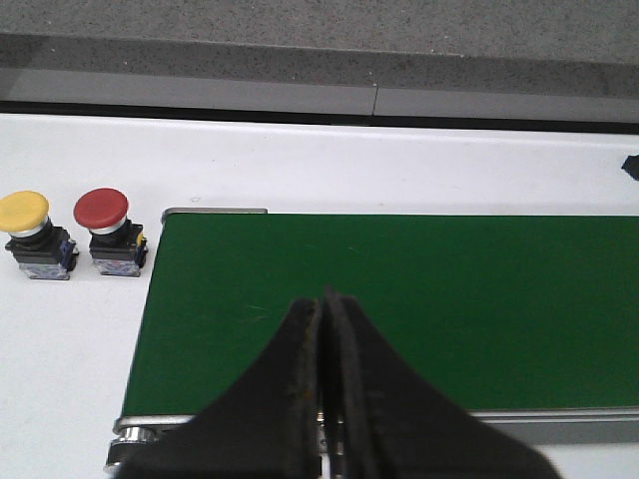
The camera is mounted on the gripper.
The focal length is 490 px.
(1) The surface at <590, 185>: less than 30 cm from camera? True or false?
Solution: False
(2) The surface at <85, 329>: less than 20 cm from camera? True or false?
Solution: False
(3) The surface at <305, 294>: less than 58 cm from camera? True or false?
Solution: True
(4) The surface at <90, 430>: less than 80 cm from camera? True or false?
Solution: True
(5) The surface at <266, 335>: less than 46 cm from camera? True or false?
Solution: True
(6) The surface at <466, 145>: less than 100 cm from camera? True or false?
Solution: True
